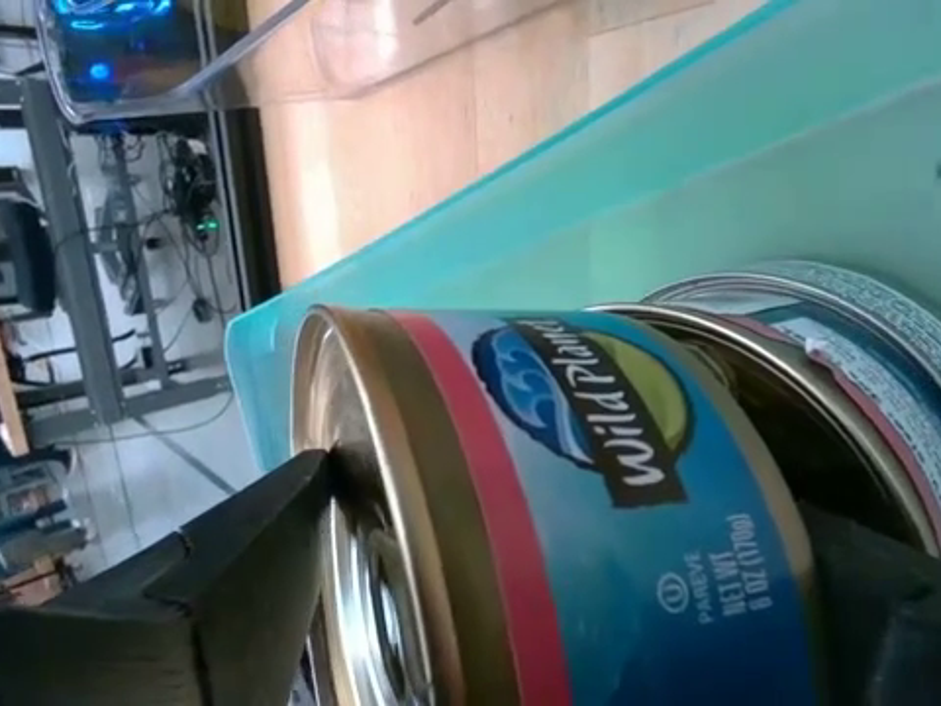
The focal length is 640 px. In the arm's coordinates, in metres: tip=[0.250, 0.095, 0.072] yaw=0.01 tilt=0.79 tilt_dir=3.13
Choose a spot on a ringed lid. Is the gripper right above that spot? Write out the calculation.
Ringed lid: pixel (363, 569)
Going straight down, the gripper lands at: (495, 470)
Offset right in the picture ~ -0.004 m
Offset up in the picture ~ -0.009 m
Picture right, in the arm's axes = (cos(yaw), sin(yaw)) = (cos(0.01), sin(0.01)) = (1.000, 0.010)
Picture up, in the arm's axes = (-sin(yaw), cos(yaw)) = (-0.010, 1.000)
Move = offset right * picture right + offset up * picture up = -0.004 * (1.000, 0.010) + (-0.009) * (-0.010, 1.000) = (-0.004, -0.009) m
Goal = tip + move = (0.250, 0.095) + (-0.004, -0.009) = (0.246, 0.086) m
Length of the move = sqrt((-0.004)**2 + (-0.009)**2) = 0.010 m
Lined up (within 0.02 m)? 0.010 < 0.02, so yes
